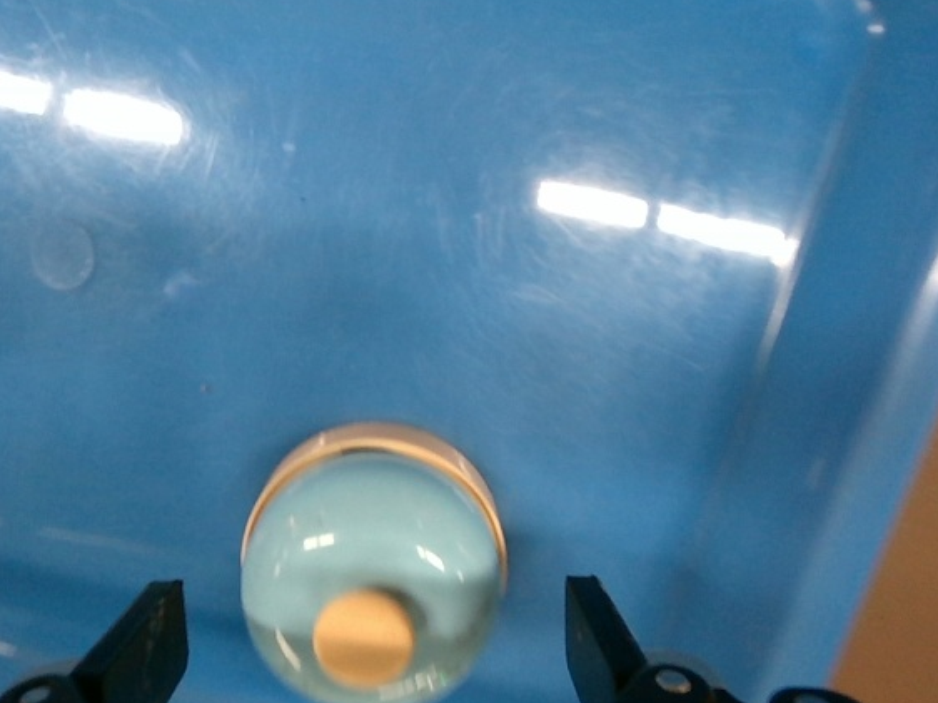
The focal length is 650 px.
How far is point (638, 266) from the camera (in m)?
0.155
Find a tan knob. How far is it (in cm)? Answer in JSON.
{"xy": [364, 632], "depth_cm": 12.4}
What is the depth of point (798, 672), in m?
0.142
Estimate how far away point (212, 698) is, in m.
0.175
